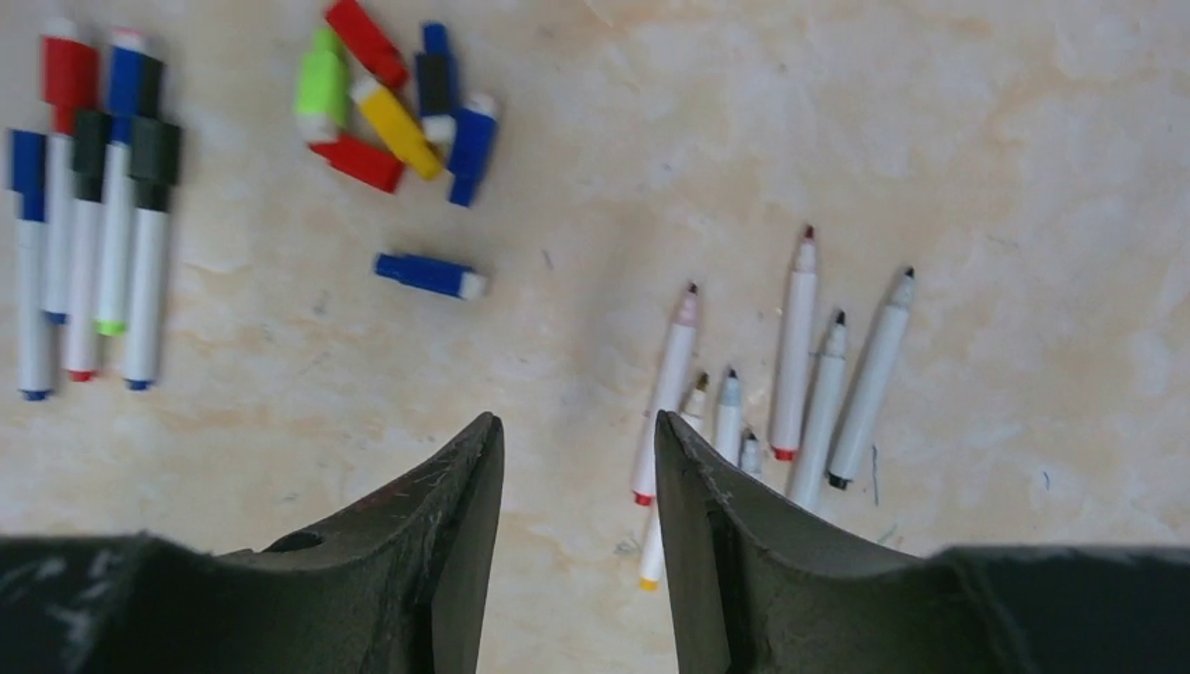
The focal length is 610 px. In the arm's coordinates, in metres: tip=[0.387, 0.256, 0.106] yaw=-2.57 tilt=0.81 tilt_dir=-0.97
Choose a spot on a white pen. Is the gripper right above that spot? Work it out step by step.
White pen: pixel (853, 443)
Spot straight below the gripper: (591, 381)
Offset right in the picture: about 0.099 m
Offset up in the picture: about -0.022 m
Picture right, in the arm's axes = (cos(yaw), sin(yaw)) = (cos(-2.57), sin(-2.57)) = (-0.841, -0.541)
Picture up, in the arm's axes = (-sin(yaw), cos(yaw)) = (0.541, -0.841)
Move = offset right * picture right + offset up * picture up = 0.099 * (-0.841, -0.541) + (-0.022) * (0.541, -0.841) = (-0.095, -0.035) m
Goal = tip + move = (0.387, 0.256) + (-0.095, -0.035) = (0.292, 0.221) m
Length of the move = sqrt((-0.095)^2 + (-0.035)^2) = 0.101 m
Lined up (within 0.02 m)? 0.101 >= 0.02, so no
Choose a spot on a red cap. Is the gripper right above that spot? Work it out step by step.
Red cap: pixel (68, 56)
Spot straight below the gripper: (591, 381)
Offset right in the picture: about -0.191 m
Offset up in the picture: about 0.119 m
Picture right, in the arm's axes = (cos(yaw), sin(yaw)) = (cos(-2.57), sin(-2.57)) = (-0.841, -0.541)
Picture up, in the arm's axes = (-sin(yaw), cos(yaw)) = (0.541, -0.841)
Move = offset right * picture right + offset up * picture up = -0.191 * (-0.841, -0.541) + 0.119 * (0.541, -0.841) = (0.225, 0.003) m
Goal = tip + move = (0.387, 0.256) + (0.225, 0.003) = (0.612, 0.259) m
Length of the move = sqrt(0.225^2 + 0.003^2) = 0.225 m
Lined up (within 0.02 m)? 0.225 >= 0.02, so no
